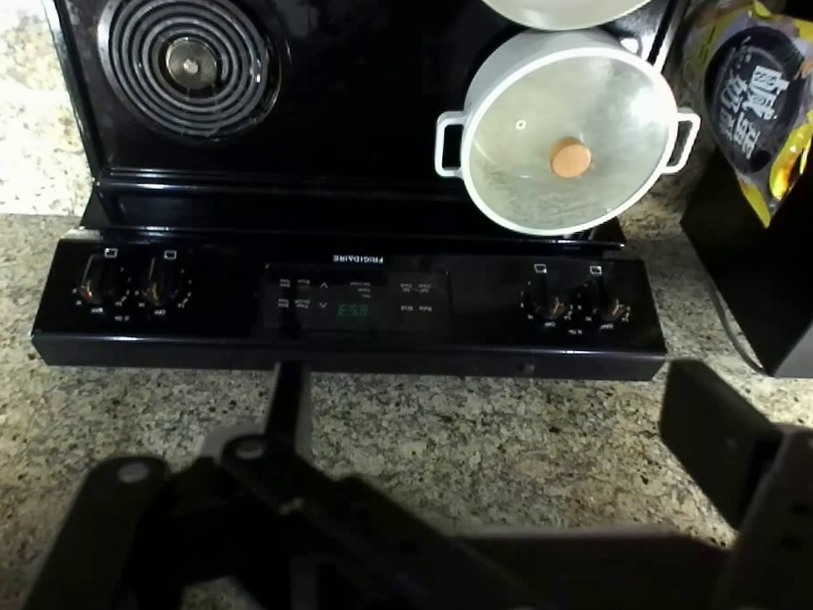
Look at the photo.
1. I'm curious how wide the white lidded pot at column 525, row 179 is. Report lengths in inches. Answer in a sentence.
The true width of the white lidded pot at column 525, row 179 is 10 in.
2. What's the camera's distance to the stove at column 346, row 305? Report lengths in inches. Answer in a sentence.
The stove at column 346, row 305 has a depth from the camera of 32 in.
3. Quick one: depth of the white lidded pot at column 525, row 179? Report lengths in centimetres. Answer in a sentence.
The white lidded pot at column 525, row 179 sits 82 cm from the camera.
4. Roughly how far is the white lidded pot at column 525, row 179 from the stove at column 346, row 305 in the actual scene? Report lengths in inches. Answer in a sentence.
A straight line from the white lidded pot at column 525, row 179 to the stove at column 346, row 305 would be 11 in long.
